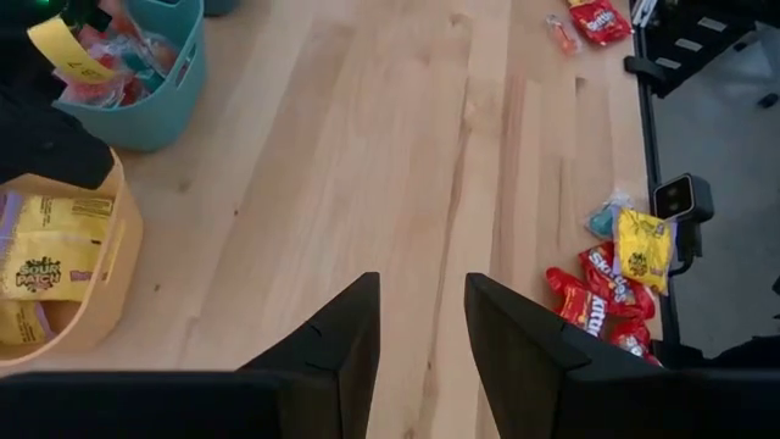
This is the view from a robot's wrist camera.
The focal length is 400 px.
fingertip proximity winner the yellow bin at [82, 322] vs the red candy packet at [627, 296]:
yellow bin
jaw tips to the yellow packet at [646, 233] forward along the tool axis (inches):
11
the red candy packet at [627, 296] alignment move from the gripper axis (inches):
right by 8; down by 6
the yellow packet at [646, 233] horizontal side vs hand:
right
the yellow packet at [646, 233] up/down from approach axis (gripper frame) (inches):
down by 4
